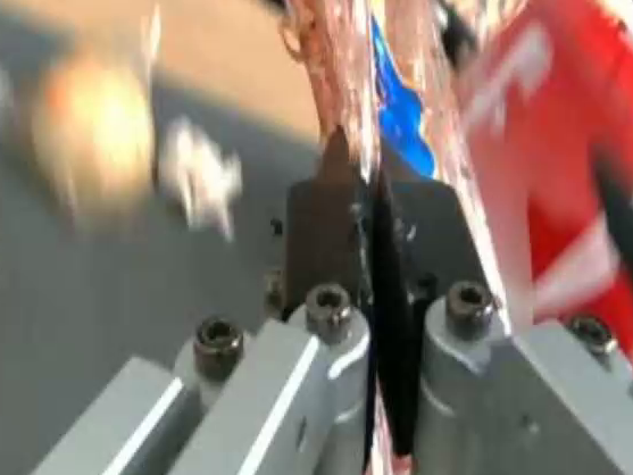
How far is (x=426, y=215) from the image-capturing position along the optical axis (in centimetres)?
11.7

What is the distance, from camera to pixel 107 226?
352mm

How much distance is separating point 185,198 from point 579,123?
0.261 metres

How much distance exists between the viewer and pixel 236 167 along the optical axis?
49.9cm

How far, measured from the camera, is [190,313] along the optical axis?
36.9 cm

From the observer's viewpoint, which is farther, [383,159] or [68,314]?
[68,314]

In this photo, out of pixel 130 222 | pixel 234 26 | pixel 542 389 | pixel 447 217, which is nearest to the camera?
pixel 542 389

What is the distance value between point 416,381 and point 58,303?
0.251 m

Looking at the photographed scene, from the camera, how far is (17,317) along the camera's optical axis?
280 millimetres

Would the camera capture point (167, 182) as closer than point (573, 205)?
No

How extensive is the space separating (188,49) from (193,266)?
9.16 inches

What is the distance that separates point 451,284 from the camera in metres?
0.103

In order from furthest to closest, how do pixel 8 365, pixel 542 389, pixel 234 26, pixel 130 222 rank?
1. pixel 234 26
2. pixel 130 222
3. pixel 8 365
4. pixel 542 389

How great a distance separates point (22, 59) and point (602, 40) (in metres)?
0.378

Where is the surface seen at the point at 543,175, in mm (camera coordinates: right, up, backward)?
(142, 29, -344)

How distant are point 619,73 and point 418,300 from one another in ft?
0.886

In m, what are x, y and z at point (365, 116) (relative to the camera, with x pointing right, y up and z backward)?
(0.012, 0.022, -0.130)

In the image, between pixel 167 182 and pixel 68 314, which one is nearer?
pixel 68 314

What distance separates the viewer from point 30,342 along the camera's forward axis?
0.278 m

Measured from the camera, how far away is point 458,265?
0.107m

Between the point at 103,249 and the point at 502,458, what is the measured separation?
0.985 feet

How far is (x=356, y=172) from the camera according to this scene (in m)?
0.125

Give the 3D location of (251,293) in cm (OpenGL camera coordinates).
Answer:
(-4.9, -3.1, -42.3)
